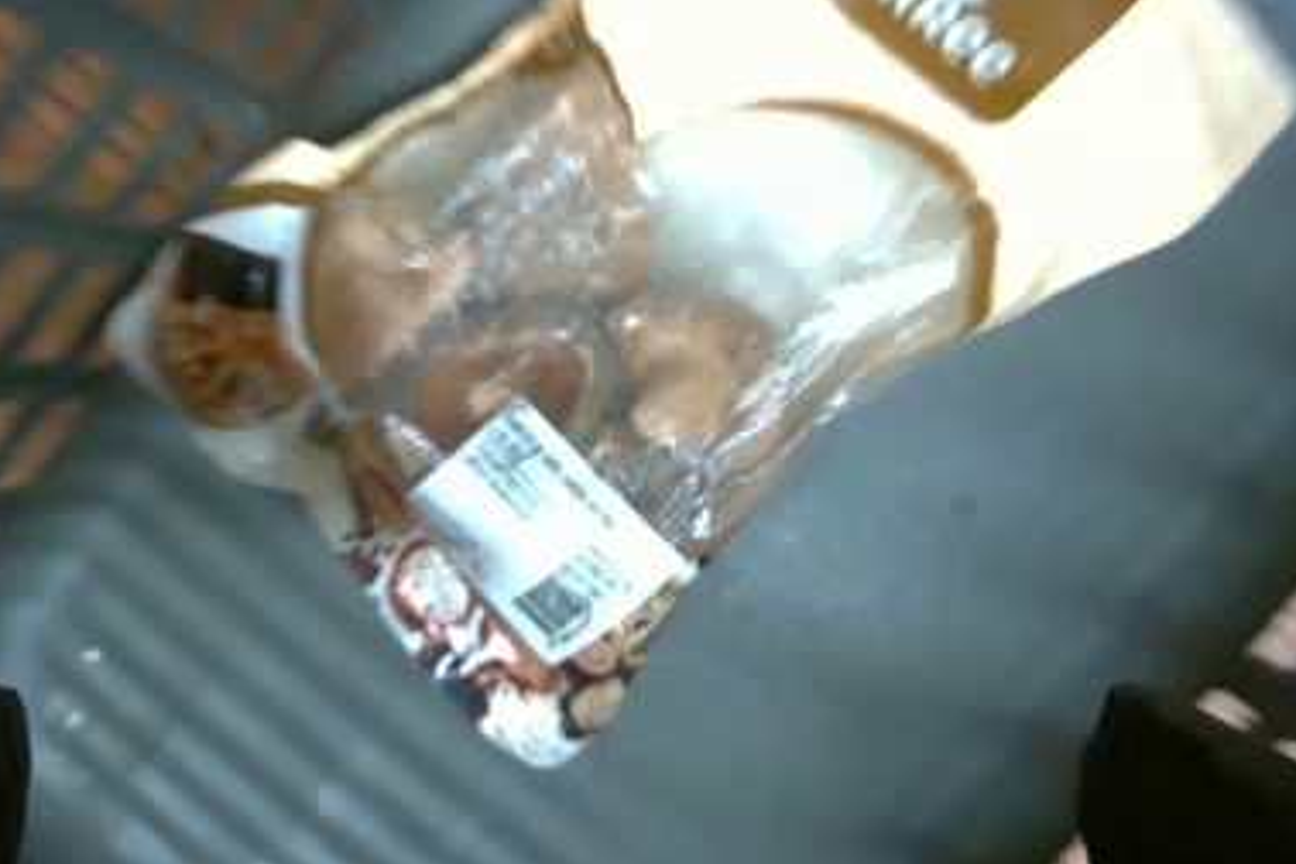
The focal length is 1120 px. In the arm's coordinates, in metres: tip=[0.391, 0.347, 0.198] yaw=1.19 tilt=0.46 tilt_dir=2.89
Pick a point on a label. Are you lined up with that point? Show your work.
Label: pixel (564, 560)
Where the gripper would land: (578, 504)
Error right in the picture ≈ -0.003 m
Error up in the picture ≈ -0.012 m
Picture right, in the arm's axes = (cos(yaw), sin(yaw)) = (cos(1.19), sin(1.19)) = (0.372, 0.928)
Picture up, in the arm's axes = (-sin(yaw), cos(yaw)) = (-0.928, 0.372)
Move = error right * picture right + error up * picture up = -0.003 * (0.372, 0.928) + (-0.012) * (-0.928, 0.372) = (0.010, -0.007) m
New position = tip + move = (0.391, 0.347) + (0.010, -0.007) = (0.401, 0.340) m
Distance to move = sqrt(0.010^2 + (-0.007)^2) = 0.012 m
Lined up (within 0.02 m)? 0.012 < 0.02, so yes
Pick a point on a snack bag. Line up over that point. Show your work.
Snack bag: pixel (886, 90)
Where the gripper would land: (578, 504)
Error right in the picture ≈ 0.062 m
Error up in the picture ≈ 0.085 m
Picture right, in the arm's axes = (cos(yaw), sin(yaw)) = (cos(1.19), sin(1.19)) = (0.372, 0.928)
Picture up, in the arm's axes = (-sin(yaw), cos(yaw)) = (-0.928, 0.372)
Move = error right * picture right + error up * picture up = 0.062 * (0.372, 0.928) + 0.085 * (-0.928, 0.372) = (-0.056, 0.089) m
New position = tip + move = (0.391, 0.347) + (-0.056, 0.089) = (0.335, 0.436) m
Distance to move = sqrt((-0.056)^2 + 0.089^2) = 0.105 m
Already lined up (within 0.02 m)? 0.105 >= 0.02, so no
